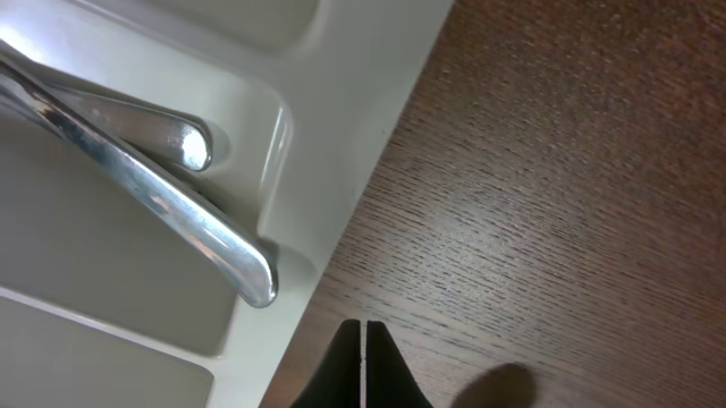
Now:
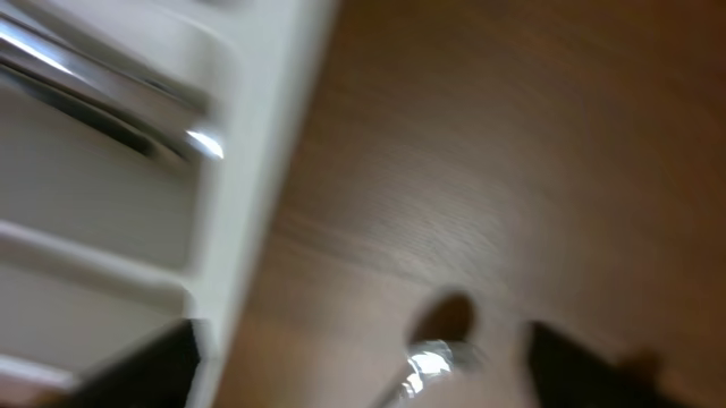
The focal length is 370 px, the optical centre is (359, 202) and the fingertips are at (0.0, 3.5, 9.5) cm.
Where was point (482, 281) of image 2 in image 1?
[558, 364]
